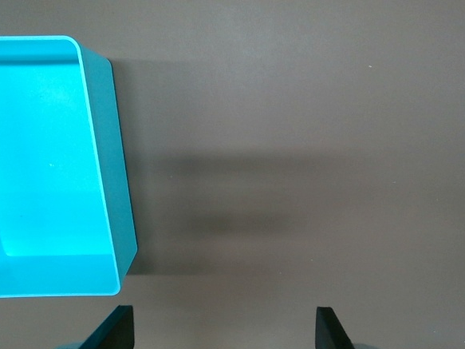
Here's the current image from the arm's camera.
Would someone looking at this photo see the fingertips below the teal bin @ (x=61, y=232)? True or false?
true

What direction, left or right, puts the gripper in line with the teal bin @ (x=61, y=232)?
left

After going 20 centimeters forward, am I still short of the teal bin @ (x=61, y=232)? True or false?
true

